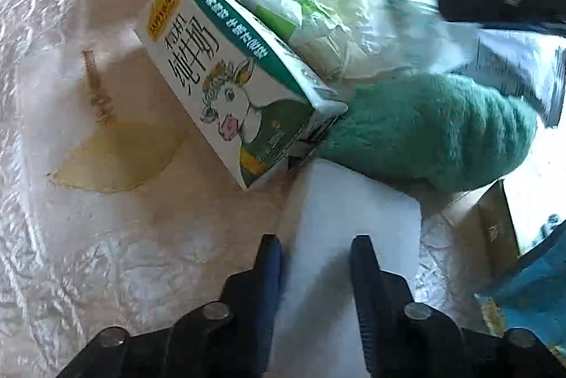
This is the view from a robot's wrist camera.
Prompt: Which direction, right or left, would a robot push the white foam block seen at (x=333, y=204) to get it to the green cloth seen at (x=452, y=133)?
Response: right

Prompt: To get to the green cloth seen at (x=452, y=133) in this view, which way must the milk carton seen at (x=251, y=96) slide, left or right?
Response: right

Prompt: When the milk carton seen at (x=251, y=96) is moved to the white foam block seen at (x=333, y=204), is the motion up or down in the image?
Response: down

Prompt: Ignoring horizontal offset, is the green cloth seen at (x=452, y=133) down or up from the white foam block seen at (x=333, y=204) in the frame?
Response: up

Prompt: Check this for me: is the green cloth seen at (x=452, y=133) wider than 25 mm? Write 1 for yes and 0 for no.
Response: 1

